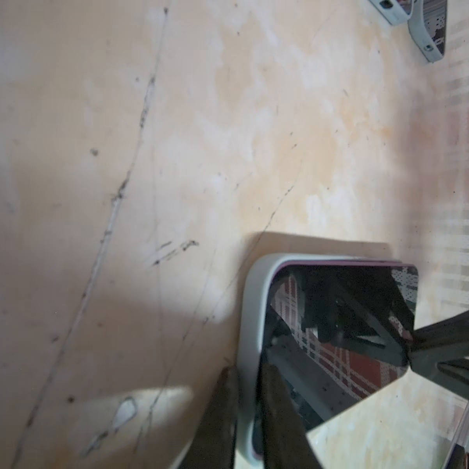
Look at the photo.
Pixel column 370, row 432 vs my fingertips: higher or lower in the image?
Lower.

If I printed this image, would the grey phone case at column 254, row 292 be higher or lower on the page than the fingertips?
Higher.

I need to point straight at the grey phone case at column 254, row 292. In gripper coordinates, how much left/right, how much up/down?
Right by 0.3 cm / up by 2.6 cm.

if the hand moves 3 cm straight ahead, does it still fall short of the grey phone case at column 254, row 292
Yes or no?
No.

